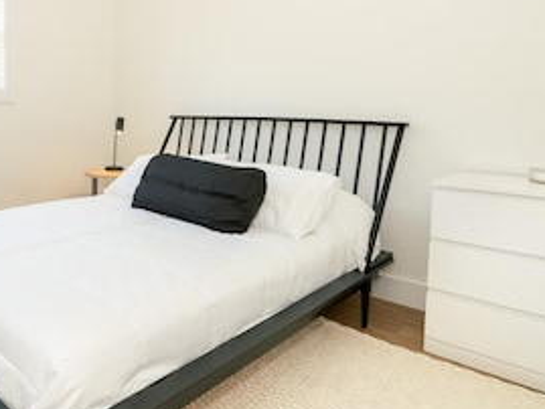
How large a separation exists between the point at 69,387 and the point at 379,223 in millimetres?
1991

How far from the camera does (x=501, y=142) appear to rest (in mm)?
2649

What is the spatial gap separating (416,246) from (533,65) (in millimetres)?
1072

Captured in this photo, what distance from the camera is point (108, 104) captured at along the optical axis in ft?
12.8

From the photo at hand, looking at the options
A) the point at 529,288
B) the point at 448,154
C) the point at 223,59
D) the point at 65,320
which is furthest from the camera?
the point at 223,59

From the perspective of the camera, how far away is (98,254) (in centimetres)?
167

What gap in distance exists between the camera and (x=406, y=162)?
9.50 ft

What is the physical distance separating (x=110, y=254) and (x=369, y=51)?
77.7 inches

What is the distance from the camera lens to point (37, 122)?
3.25 m

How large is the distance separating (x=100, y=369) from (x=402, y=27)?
7.93 feet

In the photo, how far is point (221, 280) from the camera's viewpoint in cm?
167

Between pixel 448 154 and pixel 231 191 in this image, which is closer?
pixel 231 191

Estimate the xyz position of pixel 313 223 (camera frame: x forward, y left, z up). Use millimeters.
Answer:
(2345, -146, -73)

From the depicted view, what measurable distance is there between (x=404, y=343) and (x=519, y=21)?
5.34 ft

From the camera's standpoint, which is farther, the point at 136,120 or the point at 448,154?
the point at 136,120

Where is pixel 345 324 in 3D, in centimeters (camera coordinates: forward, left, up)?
(267, -31, -59)

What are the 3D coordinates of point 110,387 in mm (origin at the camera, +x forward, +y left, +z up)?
(1191, 433, -476)

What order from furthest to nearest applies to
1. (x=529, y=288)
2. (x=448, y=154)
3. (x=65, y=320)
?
(x=448, y=154) > (x=529, y=288) > (x=65, y=320)

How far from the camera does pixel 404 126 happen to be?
2771mm

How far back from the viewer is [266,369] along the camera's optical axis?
210 cm

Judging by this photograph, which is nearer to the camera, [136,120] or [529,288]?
[529,288]

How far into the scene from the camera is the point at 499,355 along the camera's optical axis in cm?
232

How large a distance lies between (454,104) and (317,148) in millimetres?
763
